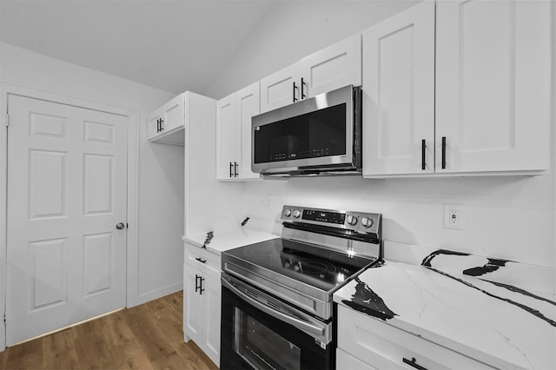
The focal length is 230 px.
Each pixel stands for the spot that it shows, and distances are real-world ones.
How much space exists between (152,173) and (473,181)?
288cm

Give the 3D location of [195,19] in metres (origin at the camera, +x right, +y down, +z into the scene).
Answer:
(-0.76, -1.52, 2.15)

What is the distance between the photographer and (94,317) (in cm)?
235

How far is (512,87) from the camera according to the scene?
0.86m

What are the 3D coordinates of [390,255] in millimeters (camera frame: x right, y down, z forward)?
(674, 424, 1406)

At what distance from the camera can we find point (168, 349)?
1901 millimetres

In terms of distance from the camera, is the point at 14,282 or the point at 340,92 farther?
the point at 14,282

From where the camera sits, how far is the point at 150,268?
2.71 metres

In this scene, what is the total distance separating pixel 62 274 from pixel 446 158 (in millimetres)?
3102

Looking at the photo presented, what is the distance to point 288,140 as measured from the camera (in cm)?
144

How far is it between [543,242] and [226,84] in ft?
9.11

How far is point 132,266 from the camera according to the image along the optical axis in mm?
2572

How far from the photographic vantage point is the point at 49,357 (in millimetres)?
1819

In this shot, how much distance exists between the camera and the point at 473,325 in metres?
0.75

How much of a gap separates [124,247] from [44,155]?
3.67 feet

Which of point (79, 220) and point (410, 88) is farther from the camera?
point (79, 220)

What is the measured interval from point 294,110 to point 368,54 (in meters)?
0.47

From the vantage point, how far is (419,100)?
105cm

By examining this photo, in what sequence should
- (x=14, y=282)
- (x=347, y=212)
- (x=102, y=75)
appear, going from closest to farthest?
(x=347, y=212)
(x=14, y=282)
(x=102, y=75)

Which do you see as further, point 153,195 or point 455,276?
point 153,195

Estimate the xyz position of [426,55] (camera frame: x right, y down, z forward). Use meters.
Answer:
(0.65, -0.57, 1.02)

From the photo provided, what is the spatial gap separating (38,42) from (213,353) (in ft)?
9.26

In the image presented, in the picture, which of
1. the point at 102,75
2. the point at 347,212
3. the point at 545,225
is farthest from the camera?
the point at 102,75
